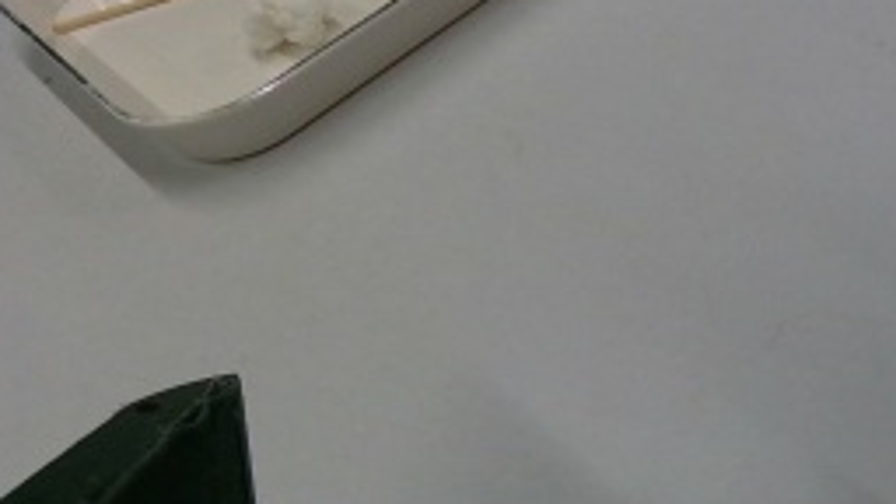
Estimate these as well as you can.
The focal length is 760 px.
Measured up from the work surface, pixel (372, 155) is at 0.00 meters.
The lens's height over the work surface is 0.12 meters.
